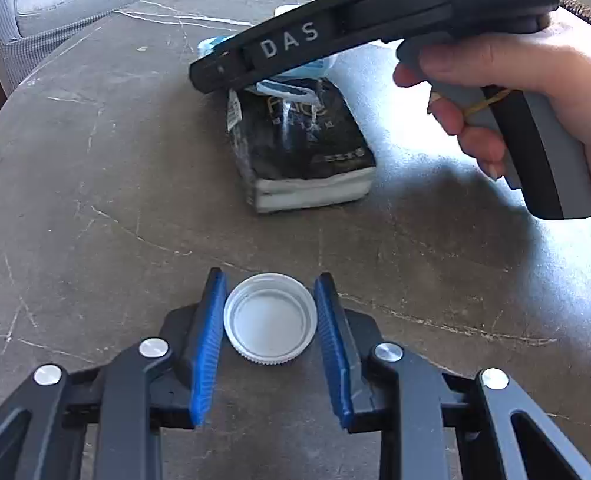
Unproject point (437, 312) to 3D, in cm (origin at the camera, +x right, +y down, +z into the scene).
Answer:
(5.6, 3.0, 13.4)

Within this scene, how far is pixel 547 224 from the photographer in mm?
166

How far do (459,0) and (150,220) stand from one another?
0.140 m

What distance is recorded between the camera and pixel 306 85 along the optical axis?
6.41 inches

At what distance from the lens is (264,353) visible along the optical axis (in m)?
0.114

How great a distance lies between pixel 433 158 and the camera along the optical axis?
7.09 inches

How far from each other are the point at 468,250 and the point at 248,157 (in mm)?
105

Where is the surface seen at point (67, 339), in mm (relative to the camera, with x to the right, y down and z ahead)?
(-81, 39, 109)

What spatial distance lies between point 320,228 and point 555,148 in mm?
110

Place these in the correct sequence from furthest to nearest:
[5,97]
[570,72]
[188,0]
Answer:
[5,97] → [188,0] → [570,72]

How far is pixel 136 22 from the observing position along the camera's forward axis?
0.761ft

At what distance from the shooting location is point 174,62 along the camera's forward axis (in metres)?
0.203

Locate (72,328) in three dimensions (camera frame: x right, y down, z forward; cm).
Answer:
(-8.0, 3.5, 11.2)

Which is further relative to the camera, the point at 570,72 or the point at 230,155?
the point at 230,155

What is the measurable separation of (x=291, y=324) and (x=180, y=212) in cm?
6.6

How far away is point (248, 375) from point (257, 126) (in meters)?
0.098

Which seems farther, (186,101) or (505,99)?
(186,101)

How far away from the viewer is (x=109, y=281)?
12.4 centimetres

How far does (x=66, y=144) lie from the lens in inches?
6.14

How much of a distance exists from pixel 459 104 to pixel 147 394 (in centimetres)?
15.5

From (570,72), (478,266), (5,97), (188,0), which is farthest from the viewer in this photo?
(5,97)

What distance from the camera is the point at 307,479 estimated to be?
0.098 metres

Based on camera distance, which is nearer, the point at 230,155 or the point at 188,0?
the point at 230,155
